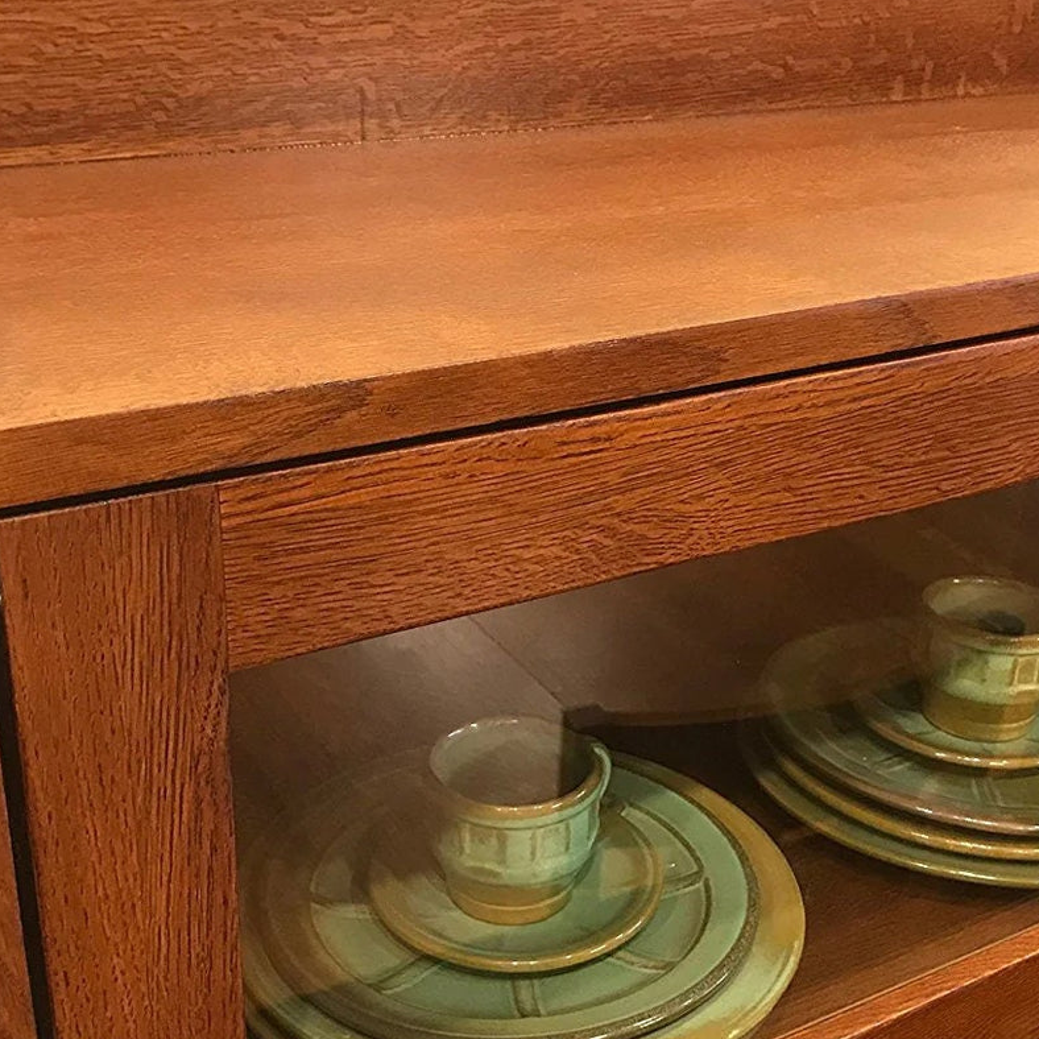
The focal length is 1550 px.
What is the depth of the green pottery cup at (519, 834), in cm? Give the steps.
Opposite edges: (519, 717), (519, 925)
Physical span ≈ 7.5 cm
Span in the image = 925 − 717 = 208 px
Distance from the camera = focal length × physical span / span in the image = 1550 × 7.5 / 208 = 55.9 cm
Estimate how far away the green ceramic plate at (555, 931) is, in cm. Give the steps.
Opposite edges: (364, 893), (666, 879)
Physical span ≈ 10.8 cm
Span in the image = √((666 − 364)² + (893 − 879)²) = 302 px
Distance from the camera = focal length × physical span / span in the image = 1550 × 10.8 / 302 = 55.4 cm
